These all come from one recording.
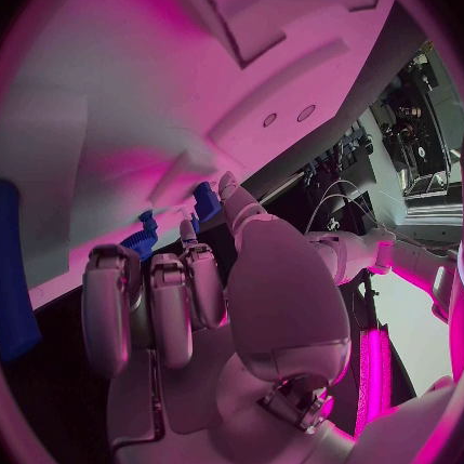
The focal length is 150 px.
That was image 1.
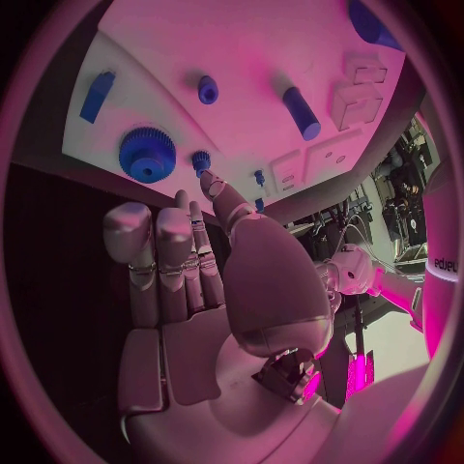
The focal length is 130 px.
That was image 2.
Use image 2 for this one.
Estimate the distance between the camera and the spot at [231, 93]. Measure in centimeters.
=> 7.7 cm
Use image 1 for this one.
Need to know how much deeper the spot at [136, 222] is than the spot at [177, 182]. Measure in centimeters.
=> 2.3 cm
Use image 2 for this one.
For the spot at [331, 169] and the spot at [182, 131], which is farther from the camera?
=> the spot at [331, 169]
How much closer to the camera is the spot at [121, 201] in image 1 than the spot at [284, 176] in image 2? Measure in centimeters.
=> 12.6 cm
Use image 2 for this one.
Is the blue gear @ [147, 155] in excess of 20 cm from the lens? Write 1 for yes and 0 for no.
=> 0
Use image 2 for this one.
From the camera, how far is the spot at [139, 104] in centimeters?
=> 7.0 cm
